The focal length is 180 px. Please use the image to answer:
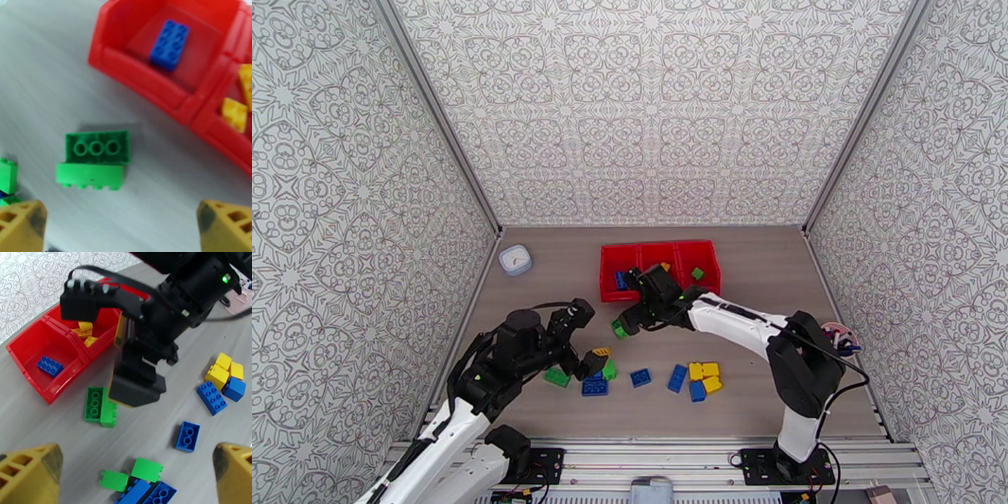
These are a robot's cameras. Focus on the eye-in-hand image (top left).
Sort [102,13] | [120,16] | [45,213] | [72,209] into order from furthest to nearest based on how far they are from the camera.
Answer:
[72,209], [120,16], [102,13], [45,213]

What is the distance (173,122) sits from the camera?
0.18 meters

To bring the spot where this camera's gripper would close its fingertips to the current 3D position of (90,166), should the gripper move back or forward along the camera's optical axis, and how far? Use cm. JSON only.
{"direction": "forward", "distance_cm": 6.1}

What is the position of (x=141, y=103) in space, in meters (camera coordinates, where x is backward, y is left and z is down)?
(-0.190, -0.017, -0.025)

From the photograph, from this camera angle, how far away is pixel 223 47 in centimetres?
11.3

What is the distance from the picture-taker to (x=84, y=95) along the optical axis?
19.7 centimetres

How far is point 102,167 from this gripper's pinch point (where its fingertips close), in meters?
0.07

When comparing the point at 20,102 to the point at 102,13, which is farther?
the point at 20,102

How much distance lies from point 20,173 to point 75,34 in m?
0.21

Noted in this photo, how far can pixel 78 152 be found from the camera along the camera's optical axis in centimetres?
16.6

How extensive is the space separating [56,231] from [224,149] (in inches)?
8.25

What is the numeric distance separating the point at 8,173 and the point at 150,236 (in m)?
0.19

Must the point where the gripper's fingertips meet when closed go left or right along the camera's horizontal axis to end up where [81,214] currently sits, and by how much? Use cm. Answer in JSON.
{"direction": "left", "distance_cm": 5.2}

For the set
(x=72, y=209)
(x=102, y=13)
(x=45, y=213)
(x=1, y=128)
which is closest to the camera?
(x=45, y=213)

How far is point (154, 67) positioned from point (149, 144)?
0.09 m

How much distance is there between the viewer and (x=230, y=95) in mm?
181

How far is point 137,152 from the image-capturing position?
0.18m

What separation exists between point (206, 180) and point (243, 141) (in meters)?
0.06

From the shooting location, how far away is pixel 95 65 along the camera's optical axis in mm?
169

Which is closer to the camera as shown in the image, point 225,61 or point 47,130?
point 225,61

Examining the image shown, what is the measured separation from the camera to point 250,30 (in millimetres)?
114

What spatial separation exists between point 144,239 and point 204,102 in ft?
0.51

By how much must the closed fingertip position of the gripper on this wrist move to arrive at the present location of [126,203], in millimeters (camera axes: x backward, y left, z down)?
(-83, 1, 33)

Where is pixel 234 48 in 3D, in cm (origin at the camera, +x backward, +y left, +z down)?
(-11.1, -9.1, -6.5)

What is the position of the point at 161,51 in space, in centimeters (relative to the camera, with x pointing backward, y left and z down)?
(-17.6, -3.9, -8.2)

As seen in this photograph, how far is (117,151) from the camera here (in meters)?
0.16

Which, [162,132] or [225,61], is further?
[162,132]
